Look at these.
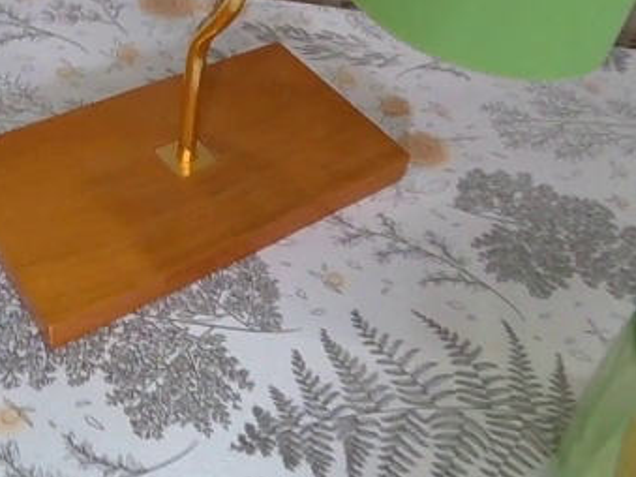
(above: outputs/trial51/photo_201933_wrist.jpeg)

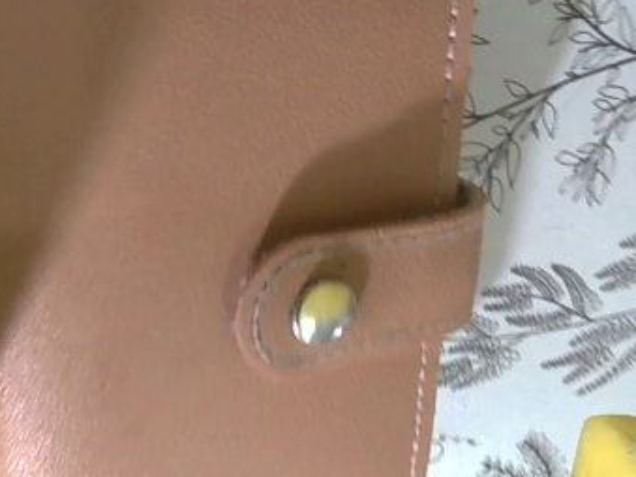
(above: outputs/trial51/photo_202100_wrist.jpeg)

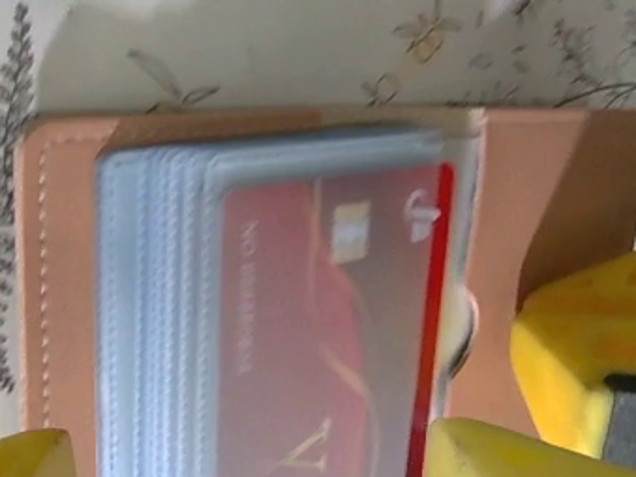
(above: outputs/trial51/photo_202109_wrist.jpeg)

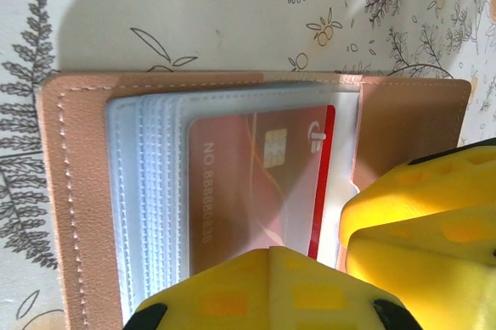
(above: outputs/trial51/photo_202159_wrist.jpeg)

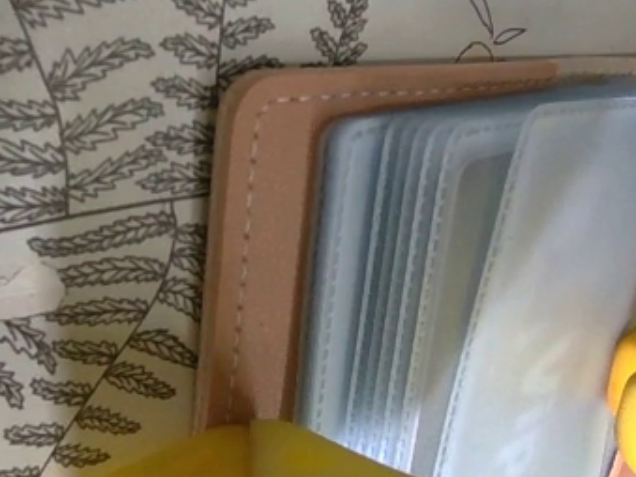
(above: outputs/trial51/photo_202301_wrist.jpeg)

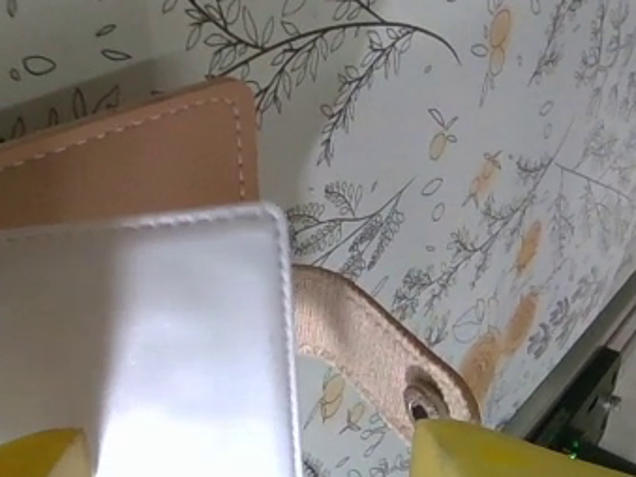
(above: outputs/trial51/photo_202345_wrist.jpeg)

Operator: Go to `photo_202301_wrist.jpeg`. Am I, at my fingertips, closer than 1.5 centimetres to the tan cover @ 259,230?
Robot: no
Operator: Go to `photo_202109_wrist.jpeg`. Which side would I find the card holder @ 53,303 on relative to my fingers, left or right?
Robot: left
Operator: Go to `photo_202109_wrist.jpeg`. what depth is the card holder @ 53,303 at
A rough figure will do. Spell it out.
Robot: twelve centimetres
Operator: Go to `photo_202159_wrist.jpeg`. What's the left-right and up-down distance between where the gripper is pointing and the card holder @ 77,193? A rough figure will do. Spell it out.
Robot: left: four centimetres, up: three centimetres
